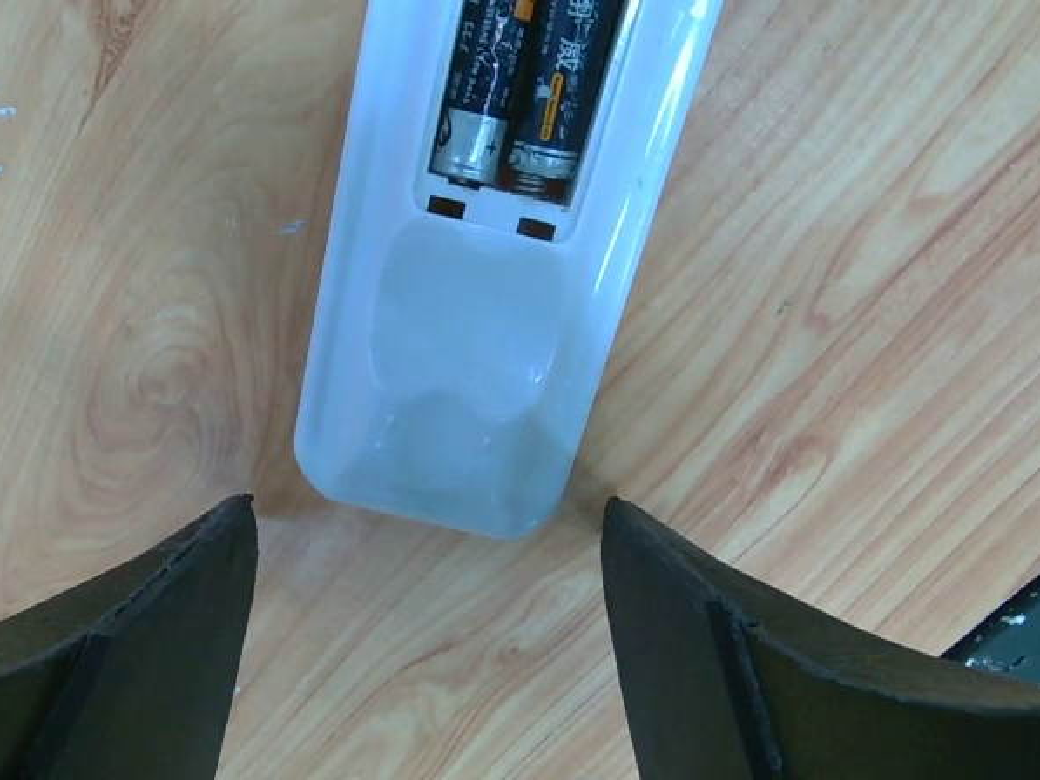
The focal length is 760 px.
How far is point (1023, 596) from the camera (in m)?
0.15
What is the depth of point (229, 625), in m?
0.13
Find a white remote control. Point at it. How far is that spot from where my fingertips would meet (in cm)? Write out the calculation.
Where the fingertips would meet: at (427, 513), depth ≈ 14.9 cm
White remote control: at (476, 331), depth ≈ 12.2 cm
Ahead = object depth - fingertip depth = 12.2 - 14.9 = -2.7 cm
Right of the fingertips ≈ 0.8 cm
Down from the fingertips ≈ -3.3 cm
Total distance = sqrt(ahead^2 + right^2 + down^2) = sqrt((-2.7)^2 + 0.8^2 + (-3.3)^2) = 4.3 cm
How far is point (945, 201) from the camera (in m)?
0.12
